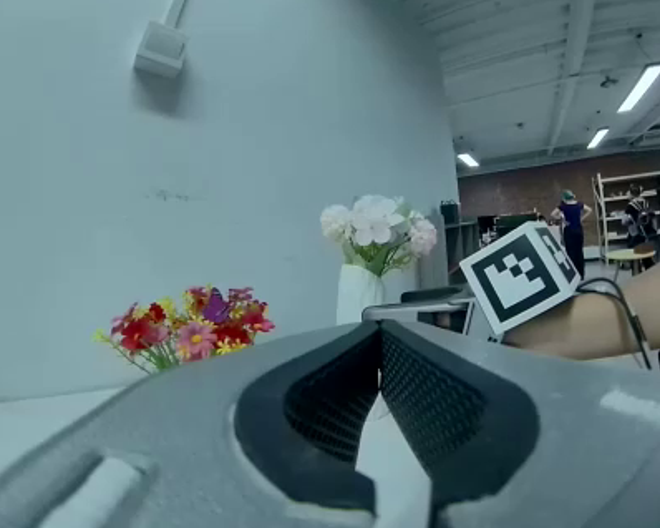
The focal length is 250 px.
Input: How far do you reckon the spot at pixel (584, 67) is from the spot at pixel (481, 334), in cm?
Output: Approximately 355.3 cm.
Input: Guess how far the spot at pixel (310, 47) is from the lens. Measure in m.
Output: Approximately 0.617 m.
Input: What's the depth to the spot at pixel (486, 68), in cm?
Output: Approximately 178.0 cm.
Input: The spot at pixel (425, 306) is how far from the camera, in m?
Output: Approximately 0.226 m.
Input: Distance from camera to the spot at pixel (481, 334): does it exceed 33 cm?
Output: No.
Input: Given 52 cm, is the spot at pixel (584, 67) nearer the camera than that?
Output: No.
